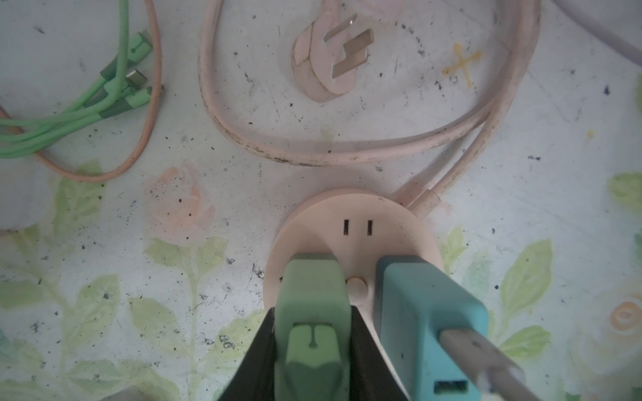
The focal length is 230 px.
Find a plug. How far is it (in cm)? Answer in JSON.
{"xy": [328, 54], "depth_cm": 11.3}
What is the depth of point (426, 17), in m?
0.137
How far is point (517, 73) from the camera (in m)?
0.131
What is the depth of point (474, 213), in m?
0.149
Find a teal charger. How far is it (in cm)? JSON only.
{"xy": [422, 304], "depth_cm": 8.2}
